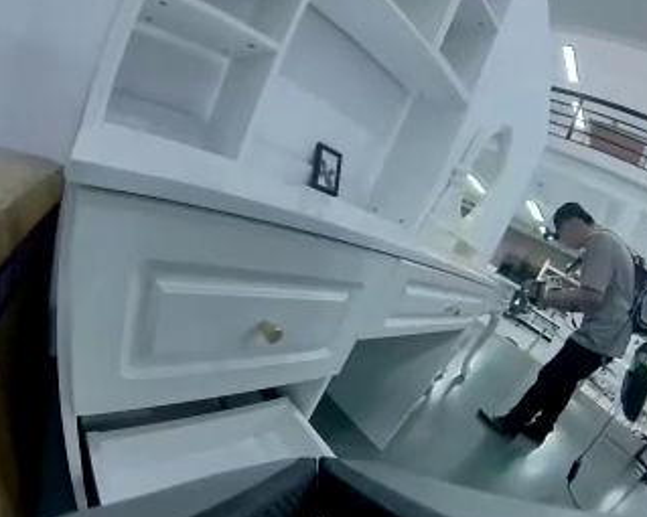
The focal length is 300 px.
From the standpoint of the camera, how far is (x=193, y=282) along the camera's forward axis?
0.27 m

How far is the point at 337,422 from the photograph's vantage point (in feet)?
3.70

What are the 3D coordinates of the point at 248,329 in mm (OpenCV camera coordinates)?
(-84, 79, 331)

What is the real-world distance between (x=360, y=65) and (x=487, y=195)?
1.25m

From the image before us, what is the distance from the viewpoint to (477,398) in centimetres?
179.2

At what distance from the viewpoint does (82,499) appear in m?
0.27

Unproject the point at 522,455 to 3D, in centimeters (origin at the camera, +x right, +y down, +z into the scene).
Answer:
(115.2, 107.7, 135.6)

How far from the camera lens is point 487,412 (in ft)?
5.45

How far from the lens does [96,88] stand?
411mm

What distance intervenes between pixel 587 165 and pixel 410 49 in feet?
12.10

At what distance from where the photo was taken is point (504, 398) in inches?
75.95

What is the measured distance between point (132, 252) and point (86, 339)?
0.09 meters

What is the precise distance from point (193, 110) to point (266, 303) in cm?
64.0

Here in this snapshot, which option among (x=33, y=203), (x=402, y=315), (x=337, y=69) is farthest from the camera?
(x=337, y=69)

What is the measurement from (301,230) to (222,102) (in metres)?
0.56

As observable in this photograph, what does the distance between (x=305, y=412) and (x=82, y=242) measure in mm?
479

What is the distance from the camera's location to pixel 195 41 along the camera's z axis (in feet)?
2.07

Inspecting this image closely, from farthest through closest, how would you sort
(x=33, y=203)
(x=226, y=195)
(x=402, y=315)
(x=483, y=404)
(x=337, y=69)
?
(x=483, y=404)
(x=337, y=69)
(x=402, y=315)
(x=33, y=203)
(x=226, y=195)

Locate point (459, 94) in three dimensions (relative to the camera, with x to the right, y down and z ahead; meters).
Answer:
(0.461, -0.572, 0.973)

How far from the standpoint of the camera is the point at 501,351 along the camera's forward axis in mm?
2966

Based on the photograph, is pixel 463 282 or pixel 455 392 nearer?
pixel 463 282

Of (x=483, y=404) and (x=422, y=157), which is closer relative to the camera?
(x=422, y=157)

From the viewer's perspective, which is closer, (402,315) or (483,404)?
(402,315)
